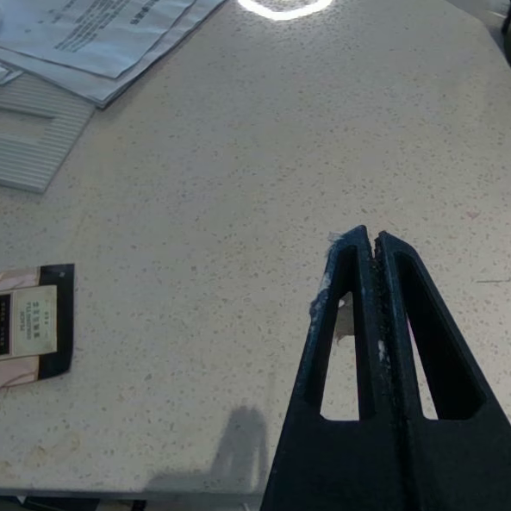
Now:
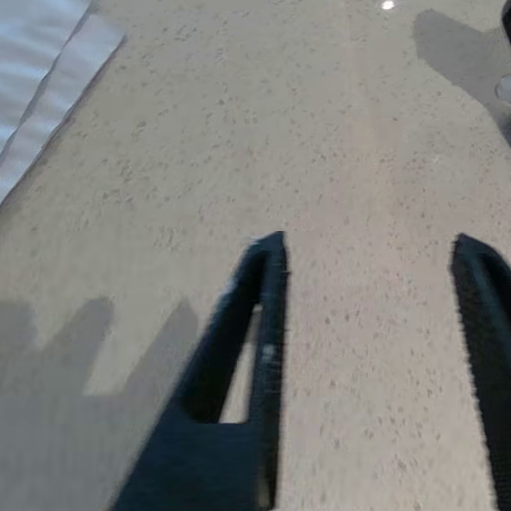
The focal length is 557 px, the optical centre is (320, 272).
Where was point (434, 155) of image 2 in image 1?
[432, 47]
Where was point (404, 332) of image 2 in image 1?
[383, 140]
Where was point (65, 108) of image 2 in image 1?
[196, 21]
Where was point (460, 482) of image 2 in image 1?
[404, 224]
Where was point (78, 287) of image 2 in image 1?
[185, 103]
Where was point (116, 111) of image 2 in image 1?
[225, 24]
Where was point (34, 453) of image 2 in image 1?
[145, 173]
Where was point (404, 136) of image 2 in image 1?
[412, 37]
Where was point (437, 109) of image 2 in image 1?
[442, 22]
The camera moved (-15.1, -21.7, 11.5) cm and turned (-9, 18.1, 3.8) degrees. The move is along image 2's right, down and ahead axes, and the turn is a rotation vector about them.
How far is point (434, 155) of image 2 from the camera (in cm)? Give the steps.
Match in image 1: (432, 47)
Lens distortion: small
With the camera's turn undone = (432, 47) rotated by (9, -18.1, -3.8) degrees = (237, -62)
Parallax in y = -62 - 155 = -217 px
Pixels from centre = -62 - 272 = -334 px
Depth = (focal length × move down - pixels from centre × move ahead) / parallax = (557 × (-21.7) - (-334) × 11.5) / (-217) = (-12086.9 - (-3841)) / (-217) = -8245.9 / (-217) = 38.0 cm
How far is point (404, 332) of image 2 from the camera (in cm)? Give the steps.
Match in image 1: (383, 140)
Lens distortion: small
With the camera's turn undone = (383, 140) rotated by (9, -18.1, -3.8) degrees = (191, 41)
Parallax in y = 41 - 332 = -291 px
Pixels from centre = 41 - 272 = -231 px
Depth = (focal length × move down - pixels from centre × move ahead) / parallax = (557 × (-21.7) - (-231) × 11.5) / (-291) = (-12086.9 - (-2656.5)) / (-291) = -9430.4 / (-291) = 32.4 cm
